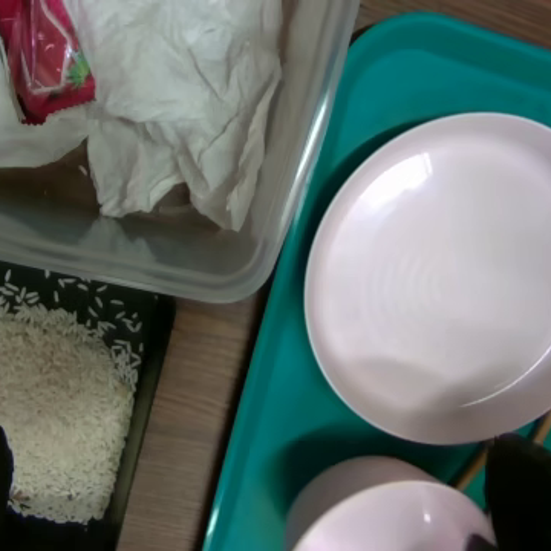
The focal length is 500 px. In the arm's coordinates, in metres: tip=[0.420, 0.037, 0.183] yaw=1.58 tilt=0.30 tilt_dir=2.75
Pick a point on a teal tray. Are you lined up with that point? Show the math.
Teal tray: pixel (430, 68)
Where the gripper would land: (208, 277)
Error right in the picture: about 0.120 m
Error up in the picture: about 0.114 m
Picture right, in the arm's axes = (cos(yaw), sin(yaw)) = (cos(1.58), sin(1.58)) = (-0.009, 1.000)
Picture up, in the arm's axes = (-sin(yaw), cos(yaw)) = (-1.000, -0.009)
Move = error right * picture right + error up * picture up = 0.120 * (-0.009, 1.000) + 0.114 * (-1.000, -0.009) = (-0.115, 0.119) m
Target = tip + move = (0.420, 0.037) + (-0.115, 0.119) = (0.305, 0.156) m
Length of the move = sqrt((-0.115)^2 + 0.119^2) = 0.165 m
Lined up (within 0.02 m)? 0.165 >= 0.02, so no
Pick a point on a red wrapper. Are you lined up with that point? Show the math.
Red wrapper: pixel (54, 83)
Where the gripper would land: (208, 277)
Error right in the picture: about -0.069 m
Error up in the picture: about 0.094 m
Picture right, in the arm's axes = (cos(yaw), sin(yaw)) = (cos(1.58), sin(1.58)) = (-0.009, 1.000)
Picture up, in the arm's axes = (-sin(yaw), cos(yaw)) = (-1.000, -0.009)
Move = error right * picture right + error up * picture up = -0.069 * (-0.009, 1.000) + 0.094 * (-1.000, -0.009) = (-0.093, -0.070) m
Target = tip + move = (0.420, 0.037) + (-0.093, -0.070) = (0.327, -0.033) m
Length of the move = sqrt((-0.093)^2 + (-0.070)^2) = 0.116 m
Lined up (within 0.02 m)? 0.116 >= 0.02, so no
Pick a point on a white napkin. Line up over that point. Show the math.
White napkin: pixel (182, 58)
Where the gripper would land: (208, 277)
Error right in the picture: about -0.012 m
Error up in the picture: about 0.107 m
Picture right, in the arm's axes = (cos(yaw), sin(yaw)) = (cos(1.58), sin(1.58)) = (-0.009, 1.000)
Picture up, in the arm's axes = (-sin(yaw), cos(yaw)) = (-1.000, -0.009)
Move = error right * picture right + error up * picture up = -0.012 * (-0.009, 1.000) + 0.107 * (-1.000, -0.009) = (-0.107, -0.013) m
Target = tip + move = (0.420, 0.037) + (-0.107, -0.013) = (0.313, 0.024) m
Length of the move = sqrt((-0.107)^2 + (-0.013)^2) = 0.108 m
Lined up to begin with (within 0.02 m)? 0.108 >= 0.02, so no
